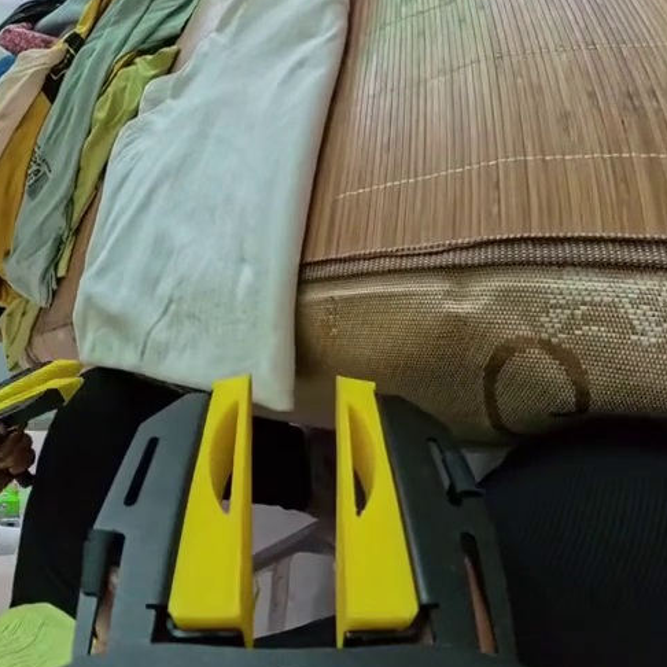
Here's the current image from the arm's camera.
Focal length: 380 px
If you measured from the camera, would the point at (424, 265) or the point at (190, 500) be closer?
the point at (190, 500)
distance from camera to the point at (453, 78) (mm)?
158 mm
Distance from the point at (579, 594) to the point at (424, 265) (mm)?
125 mm
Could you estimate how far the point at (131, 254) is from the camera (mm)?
280 mm
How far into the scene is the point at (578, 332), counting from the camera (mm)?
113 mm
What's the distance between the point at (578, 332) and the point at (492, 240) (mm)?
43 mm
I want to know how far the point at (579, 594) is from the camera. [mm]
84 mm
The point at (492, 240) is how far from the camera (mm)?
129 mm
